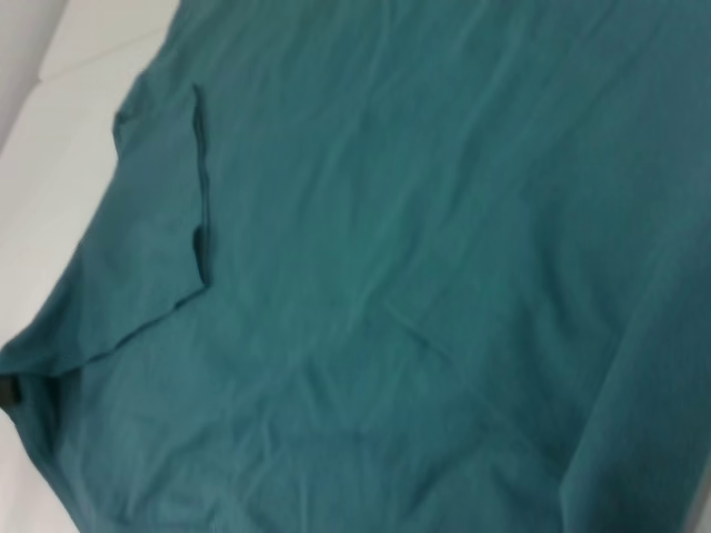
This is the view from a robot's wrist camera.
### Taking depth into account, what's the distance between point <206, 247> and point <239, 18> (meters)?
0.198 meters.

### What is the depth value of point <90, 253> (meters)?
0.512 meters.

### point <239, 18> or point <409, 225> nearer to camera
Point <409, 225>.

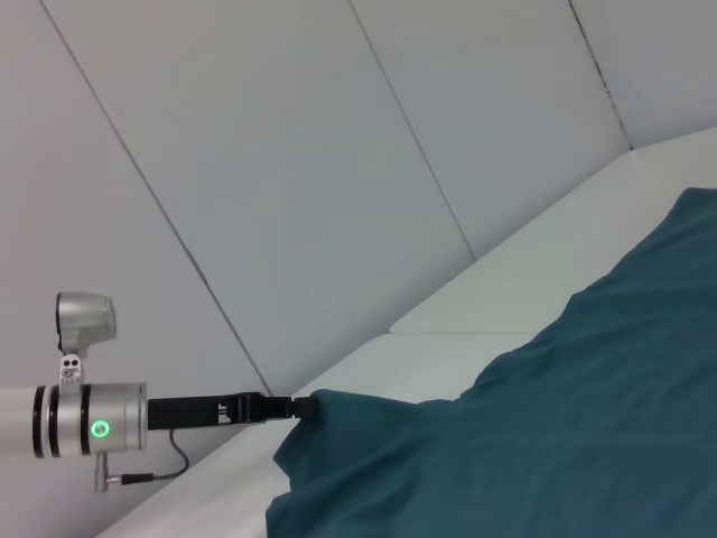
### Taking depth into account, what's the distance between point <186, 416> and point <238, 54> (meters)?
0.527 meters.

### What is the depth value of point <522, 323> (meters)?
0.721 meters.

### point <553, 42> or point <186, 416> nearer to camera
Point <186, 416>.

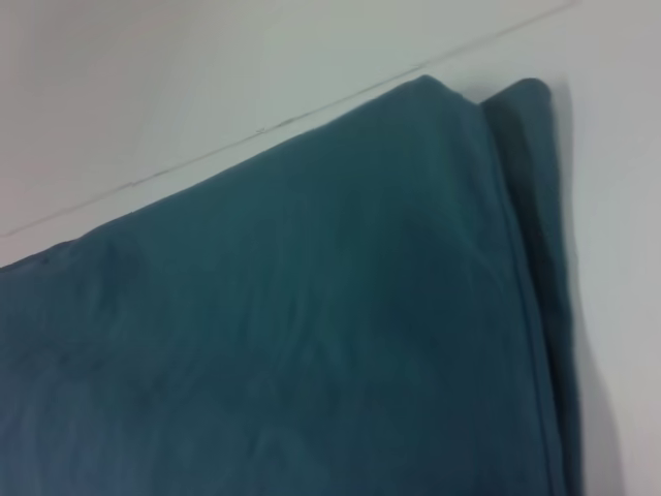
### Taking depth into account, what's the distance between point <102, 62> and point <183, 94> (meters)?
0.184 meters.

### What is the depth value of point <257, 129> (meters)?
0.417 meters.

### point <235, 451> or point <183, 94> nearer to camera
Point <235, 451>.

